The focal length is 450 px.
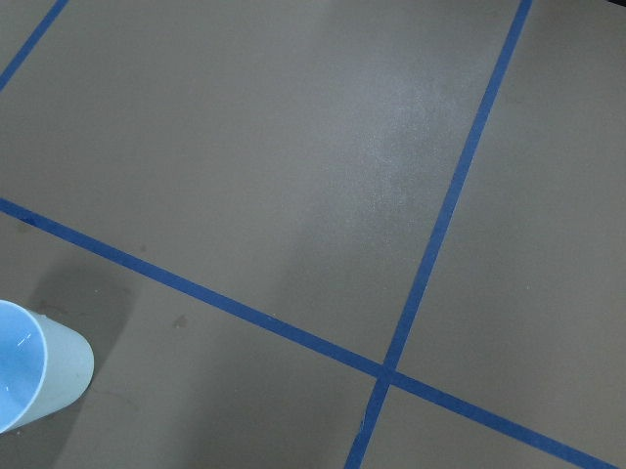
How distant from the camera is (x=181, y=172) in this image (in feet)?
1.216

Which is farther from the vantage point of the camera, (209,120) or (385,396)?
(209,120)

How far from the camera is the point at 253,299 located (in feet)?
1.123

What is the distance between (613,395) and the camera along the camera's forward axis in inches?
12.75

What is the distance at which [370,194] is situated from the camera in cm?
36.6

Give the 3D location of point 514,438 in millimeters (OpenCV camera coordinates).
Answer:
(141, 145, 316)

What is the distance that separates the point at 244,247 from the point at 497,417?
0.731 feet

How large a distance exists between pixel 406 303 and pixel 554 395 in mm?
122

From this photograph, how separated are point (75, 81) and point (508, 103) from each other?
377mm

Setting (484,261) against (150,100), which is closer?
(484,261)

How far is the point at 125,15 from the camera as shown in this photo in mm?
414

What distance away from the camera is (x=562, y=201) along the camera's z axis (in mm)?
366

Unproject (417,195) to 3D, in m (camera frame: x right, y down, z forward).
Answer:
(0.084, -0.030, 0.366)

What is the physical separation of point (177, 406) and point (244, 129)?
224 mm

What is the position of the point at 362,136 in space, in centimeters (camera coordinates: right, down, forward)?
(4.1, -8.2, 38.1)

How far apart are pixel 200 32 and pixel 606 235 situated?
1.269 feet

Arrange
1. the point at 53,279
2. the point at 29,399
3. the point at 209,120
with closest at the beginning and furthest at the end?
the point at 29,399, the point at 53,279, the point at 209,120

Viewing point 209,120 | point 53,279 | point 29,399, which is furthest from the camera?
point 209,120

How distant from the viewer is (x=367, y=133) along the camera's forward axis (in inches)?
15.03

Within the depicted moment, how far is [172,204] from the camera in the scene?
36.3 centimetres

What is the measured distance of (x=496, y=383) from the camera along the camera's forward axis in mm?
326

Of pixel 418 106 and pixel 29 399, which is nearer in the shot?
pixel 29 399

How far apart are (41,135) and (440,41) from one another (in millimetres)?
357
